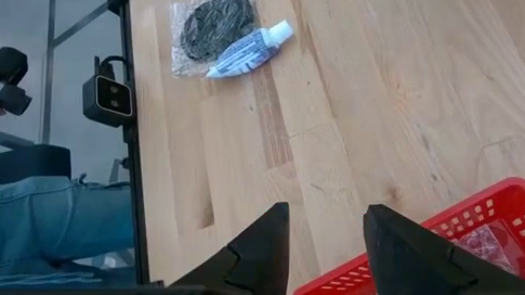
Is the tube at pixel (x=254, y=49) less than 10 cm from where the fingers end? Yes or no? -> No
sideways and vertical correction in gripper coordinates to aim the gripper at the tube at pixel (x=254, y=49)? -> 4.7 cm to the left, 3.4 cm up
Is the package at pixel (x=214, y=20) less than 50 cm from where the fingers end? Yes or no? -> Yes
